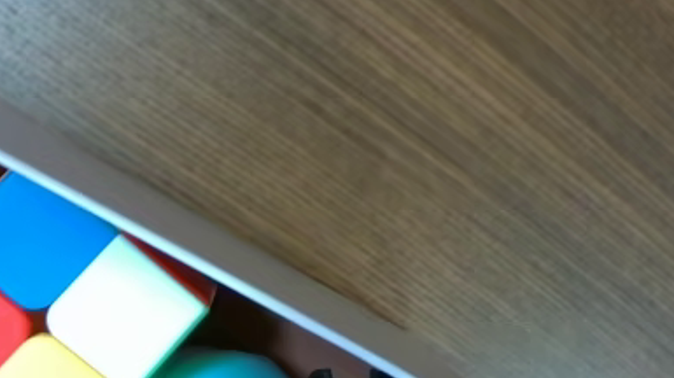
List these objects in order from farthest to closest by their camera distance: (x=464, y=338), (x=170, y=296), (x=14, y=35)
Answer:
1. (x=464, y=338)
2. (x=14, y=35)
3. (x=170, y=296)

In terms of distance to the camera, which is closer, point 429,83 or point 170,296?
point 170,296

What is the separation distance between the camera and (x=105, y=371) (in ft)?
0.39

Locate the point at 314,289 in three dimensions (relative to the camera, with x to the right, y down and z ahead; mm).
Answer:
(-6, 28, 160)

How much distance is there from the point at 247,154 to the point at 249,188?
0.01 m

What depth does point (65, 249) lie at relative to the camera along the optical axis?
11.7cm

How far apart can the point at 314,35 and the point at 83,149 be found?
7.6cm

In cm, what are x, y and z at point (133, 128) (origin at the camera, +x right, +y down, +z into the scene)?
(-5.9, -1.8, 16.9)

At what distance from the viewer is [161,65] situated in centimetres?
17.0

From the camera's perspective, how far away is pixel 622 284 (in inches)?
7.79

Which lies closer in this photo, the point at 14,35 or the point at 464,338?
the point at 14,35

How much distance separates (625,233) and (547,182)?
1.42 inches

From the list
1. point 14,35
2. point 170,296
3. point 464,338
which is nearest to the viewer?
point 170,296

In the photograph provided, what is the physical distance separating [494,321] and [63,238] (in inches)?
5.31

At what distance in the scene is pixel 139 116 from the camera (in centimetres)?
16.9

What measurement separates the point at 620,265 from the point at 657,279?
0.64 inches

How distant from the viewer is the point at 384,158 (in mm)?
182

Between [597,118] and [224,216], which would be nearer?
[224,216]

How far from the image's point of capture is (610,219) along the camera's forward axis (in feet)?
0.65

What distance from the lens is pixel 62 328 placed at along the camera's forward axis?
118mm

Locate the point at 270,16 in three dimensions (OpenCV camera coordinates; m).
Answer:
(-0.020, -0.053, 0.176)

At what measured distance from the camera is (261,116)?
175 millimetres
